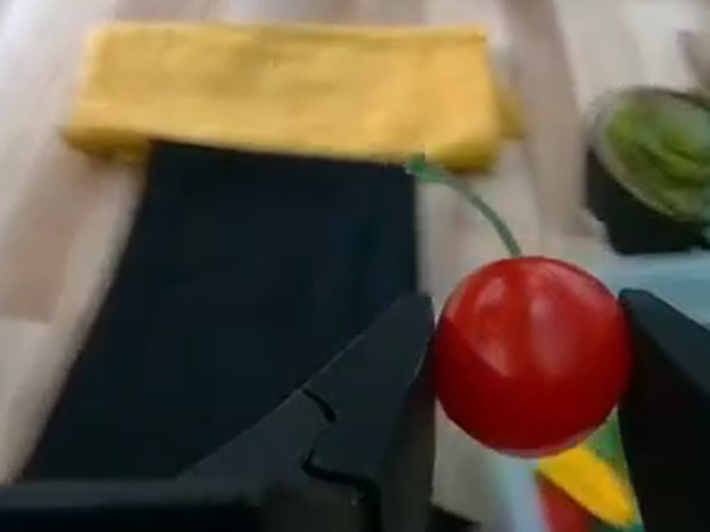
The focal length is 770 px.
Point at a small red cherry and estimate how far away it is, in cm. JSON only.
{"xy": [528, 355], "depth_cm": 8.9}
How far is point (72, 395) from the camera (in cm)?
30.2
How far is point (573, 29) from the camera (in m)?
0.562
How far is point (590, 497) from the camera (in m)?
0.260
